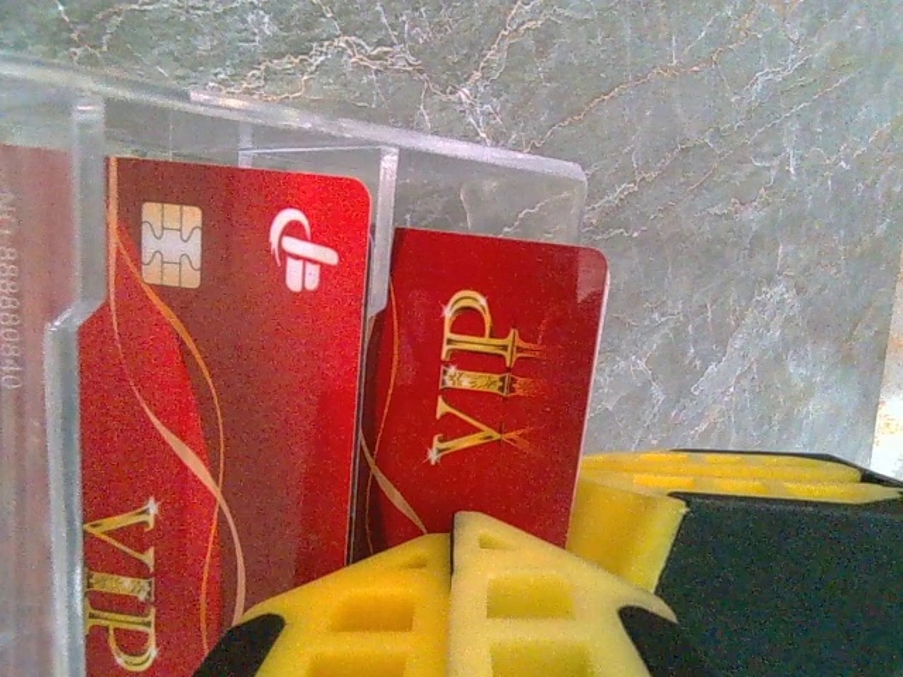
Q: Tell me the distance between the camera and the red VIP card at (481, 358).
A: Close to 8.9 centimeters.
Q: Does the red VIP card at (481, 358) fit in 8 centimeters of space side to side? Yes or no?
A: Yes
